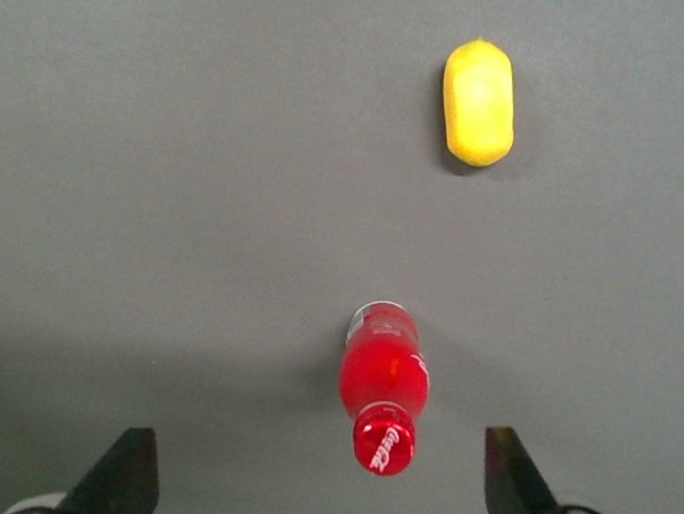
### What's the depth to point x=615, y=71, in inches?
15.6

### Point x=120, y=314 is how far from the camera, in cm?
43.5

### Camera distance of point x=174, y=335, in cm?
43.6

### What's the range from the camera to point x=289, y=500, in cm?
45.0

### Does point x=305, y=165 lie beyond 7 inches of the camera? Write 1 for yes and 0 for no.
1

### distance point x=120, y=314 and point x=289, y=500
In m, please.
0.199

